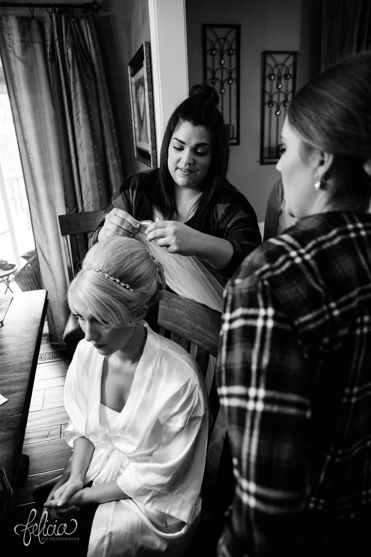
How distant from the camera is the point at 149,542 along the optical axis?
41.2 inches

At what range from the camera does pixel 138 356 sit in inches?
47.6

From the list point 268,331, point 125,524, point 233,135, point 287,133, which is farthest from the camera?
point 233,135

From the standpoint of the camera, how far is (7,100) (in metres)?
3.29

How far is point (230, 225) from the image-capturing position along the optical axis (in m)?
1.46

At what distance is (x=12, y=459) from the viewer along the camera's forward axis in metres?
1.05

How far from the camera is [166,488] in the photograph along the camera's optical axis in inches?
42.4

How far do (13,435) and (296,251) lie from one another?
3.32ft

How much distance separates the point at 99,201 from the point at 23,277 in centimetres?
97

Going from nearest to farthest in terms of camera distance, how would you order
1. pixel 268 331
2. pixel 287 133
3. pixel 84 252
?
pixel 268 331, pixel 287 133, pixel 84 252

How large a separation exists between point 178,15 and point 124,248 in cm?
137

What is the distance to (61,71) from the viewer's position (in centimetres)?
279

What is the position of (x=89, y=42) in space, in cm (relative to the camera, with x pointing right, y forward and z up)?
(-67, 278, 165)

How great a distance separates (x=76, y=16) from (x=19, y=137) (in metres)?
0.92

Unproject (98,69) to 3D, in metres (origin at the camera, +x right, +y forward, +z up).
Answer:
(-0.62, 2.84, 1.49)

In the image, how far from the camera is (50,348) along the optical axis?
10.6 ft

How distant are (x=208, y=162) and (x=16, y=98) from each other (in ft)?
6.75

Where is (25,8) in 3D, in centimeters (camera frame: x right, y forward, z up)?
(-110, 272, 185)

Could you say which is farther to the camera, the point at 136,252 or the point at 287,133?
the point at 136,252

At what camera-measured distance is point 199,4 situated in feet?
9.00

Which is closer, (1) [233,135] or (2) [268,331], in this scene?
(2) [268,331]

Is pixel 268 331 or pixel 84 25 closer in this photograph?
pixel 268 331

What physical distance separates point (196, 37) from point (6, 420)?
272 centimetres
